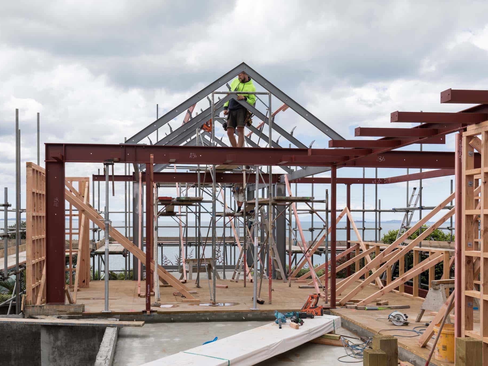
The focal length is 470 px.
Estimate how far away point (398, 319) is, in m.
8.59
